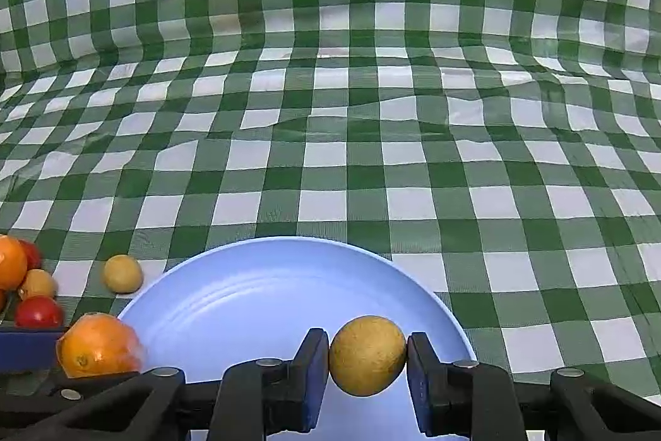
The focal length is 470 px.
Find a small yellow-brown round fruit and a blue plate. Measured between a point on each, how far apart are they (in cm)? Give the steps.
Small yellow-brown round fruit: pixel (367, 350), depth: about 13.5 cm
Blue plate: pixel (237, 302), depth: about 27.3 cm
Offset across the image: about 7.8 cm
Depth offset = 27.3 - 13.5 = 13.8 cm
Distance = sqrt(offset across the image^2 + depth offset^2) = sqrt(7.8^2 + 13.8^2) = 15.9 cm
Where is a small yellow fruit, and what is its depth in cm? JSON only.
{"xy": [37, 282], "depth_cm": 26.2}
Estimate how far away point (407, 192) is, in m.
0.348
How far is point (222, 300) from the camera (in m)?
0.273
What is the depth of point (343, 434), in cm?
22.4
